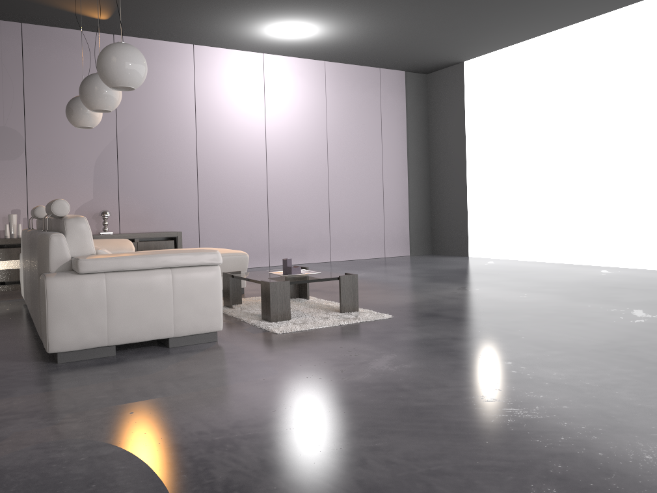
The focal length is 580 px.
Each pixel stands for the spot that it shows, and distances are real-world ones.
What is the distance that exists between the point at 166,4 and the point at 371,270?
384cm

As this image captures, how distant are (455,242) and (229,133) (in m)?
3.92

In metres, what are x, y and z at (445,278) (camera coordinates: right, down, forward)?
(1.26, 0.34, 6.21)

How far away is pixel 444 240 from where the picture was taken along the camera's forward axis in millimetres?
9358

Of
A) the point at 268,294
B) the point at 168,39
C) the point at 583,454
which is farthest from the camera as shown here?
the point at 168,39

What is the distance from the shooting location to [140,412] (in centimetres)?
220

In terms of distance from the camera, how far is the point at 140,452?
1831 millimetres

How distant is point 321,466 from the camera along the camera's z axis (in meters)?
1.69

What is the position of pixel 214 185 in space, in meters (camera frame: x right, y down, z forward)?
(-1.53, -0.82, 7.69)

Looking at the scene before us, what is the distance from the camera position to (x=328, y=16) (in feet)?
21.4

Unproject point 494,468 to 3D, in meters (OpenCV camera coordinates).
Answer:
(0.47, 0.62, 1.65)

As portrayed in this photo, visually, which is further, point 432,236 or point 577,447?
point 432,236

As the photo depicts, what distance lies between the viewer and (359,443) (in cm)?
185

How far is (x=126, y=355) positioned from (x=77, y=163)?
4463mm

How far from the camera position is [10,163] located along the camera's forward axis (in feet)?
21.3

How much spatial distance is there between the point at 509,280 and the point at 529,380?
352 centimetres

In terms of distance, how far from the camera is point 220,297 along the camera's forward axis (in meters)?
3.36

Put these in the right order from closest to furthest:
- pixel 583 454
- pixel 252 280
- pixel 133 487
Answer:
pixel 133 487, pixel 583 454, pixel 252 280

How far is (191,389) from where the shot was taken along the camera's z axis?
8.09 feet

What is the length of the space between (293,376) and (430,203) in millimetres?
7331

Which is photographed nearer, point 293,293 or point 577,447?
point 577,447

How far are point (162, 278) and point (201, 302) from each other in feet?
0.87

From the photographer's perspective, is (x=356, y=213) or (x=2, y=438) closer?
(x=2, y=438)
